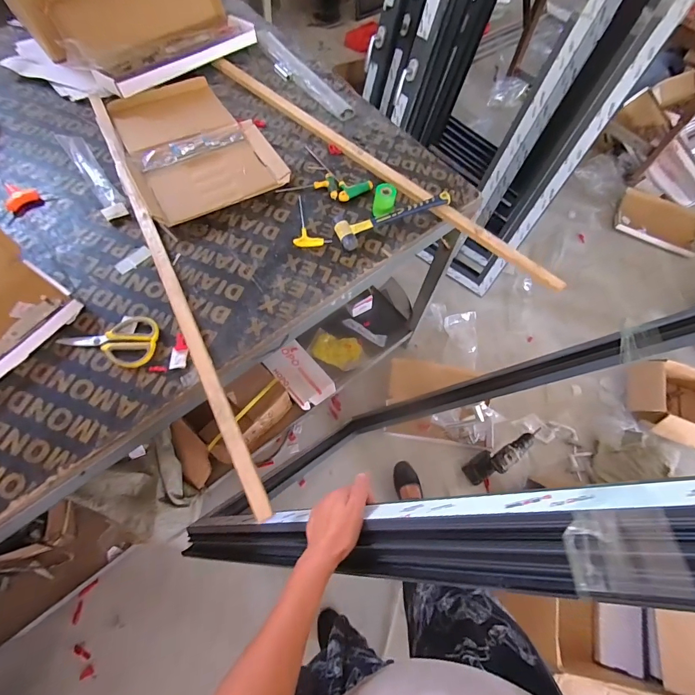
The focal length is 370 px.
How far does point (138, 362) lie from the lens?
2.043 feet

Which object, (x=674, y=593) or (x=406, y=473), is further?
(x=406, y=473)

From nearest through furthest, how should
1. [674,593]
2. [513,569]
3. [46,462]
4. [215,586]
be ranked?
[674,593] < [513,569] < [46,462] < [215,586]

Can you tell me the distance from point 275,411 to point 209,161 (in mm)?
732

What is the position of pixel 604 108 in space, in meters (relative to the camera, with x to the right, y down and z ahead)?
(0.820, -0.762, 1.181)

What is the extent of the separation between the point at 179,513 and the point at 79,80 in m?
1.19

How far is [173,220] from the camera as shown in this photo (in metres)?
0.75

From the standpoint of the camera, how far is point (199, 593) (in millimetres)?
1243

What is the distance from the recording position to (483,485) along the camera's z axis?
138.1 centimetres

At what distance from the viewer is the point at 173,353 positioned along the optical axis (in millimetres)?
642

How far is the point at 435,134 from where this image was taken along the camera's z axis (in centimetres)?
204.4

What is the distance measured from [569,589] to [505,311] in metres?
1.61

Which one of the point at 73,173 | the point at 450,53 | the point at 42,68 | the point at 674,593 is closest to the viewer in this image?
the point at 674,593

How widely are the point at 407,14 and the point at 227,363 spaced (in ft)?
5.45

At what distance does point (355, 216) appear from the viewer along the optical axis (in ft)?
2.63

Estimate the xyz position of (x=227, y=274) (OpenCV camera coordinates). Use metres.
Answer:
(-0.234, -0.142, 0.721)

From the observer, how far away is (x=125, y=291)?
696 millimetres

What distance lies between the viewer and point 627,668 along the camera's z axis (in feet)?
3.83

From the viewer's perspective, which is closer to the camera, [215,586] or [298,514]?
[298,514]

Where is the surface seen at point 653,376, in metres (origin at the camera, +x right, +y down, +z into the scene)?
(1.249, 0.117, 1.510)

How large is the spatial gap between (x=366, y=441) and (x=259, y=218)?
0.93 meters

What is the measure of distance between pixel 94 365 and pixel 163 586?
0.98m

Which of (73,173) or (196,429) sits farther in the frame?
(196,429)
